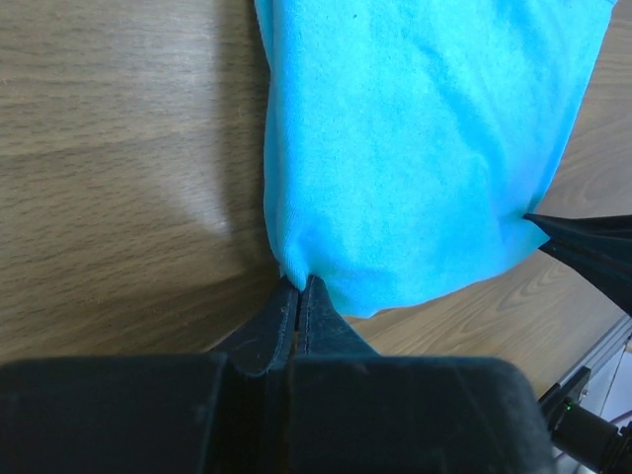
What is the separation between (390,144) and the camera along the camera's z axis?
0.152m

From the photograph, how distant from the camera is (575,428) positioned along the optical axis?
46.8 cm

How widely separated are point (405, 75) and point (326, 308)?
3.72 inches

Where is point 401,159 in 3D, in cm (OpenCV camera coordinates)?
(3.4, -3.4, 15.8)

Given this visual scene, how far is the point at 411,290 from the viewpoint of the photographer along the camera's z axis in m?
0.181

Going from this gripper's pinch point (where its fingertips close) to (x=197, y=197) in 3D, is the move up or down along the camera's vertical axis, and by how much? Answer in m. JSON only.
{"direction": "up", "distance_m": 0.030}

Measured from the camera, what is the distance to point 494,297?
27.8 cm

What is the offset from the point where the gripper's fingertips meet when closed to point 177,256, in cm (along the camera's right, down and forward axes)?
(-3.8, -1.2, -3.0)

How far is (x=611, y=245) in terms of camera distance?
20.8 cm

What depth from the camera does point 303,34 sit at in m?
0.113

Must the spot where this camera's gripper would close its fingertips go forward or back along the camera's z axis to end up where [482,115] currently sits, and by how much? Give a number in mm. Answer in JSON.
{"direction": "forward", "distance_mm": 27}

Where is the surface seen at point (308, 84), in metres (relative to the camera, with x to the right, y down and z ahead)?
(-0.003, -0.049, 0.119)

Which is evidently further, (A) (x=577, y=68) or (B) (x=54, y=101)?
(A) (x=577, y=68)

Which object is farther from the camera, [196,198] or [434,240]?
[434,240]

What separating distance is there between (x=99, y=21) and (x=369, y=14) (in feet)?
0.265

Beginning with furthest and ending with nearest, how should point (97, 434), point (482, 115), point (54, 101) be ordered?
point (482, 115), point (54, 101), point (97, 434)

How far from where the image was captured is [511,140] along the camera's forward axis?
202mm

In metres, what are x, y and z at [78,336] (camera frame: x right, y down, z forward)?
(-0.068, 0.027, 0.109)

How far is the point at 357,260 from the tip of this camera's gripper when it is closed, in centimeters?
2.3

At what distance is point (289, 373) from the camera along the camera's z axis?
3.8cm

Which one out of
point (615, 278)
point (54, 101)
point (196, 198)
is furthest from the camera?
point (615, 278)

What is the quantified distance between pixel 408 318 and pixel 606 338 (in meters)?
0.545

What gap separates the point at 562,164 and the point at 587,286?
0.701ft

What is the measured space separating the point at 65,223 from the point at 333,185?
0.267ft

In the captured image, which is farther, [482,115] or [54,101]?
[482,115]

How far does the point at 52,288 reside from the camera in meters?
0.101

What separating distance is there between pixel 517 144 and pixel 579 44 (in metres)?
0.068
